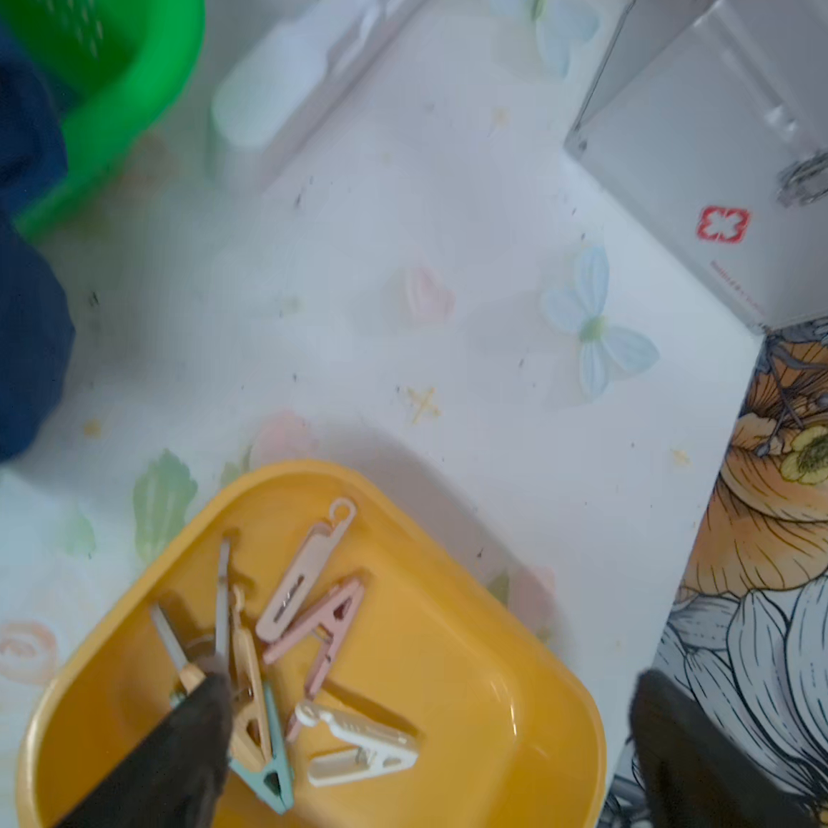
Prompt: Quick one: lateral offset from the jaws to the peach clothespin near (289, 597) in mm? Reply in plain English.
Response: It's 74 mm left.

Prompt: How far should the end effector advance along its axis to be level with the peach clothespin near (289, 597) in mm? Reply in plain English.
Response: Around 117 mm forward.

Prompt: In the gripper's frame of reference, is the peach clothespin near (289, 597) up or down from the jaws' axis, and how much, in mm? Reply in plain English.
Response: Go 96 mm down.

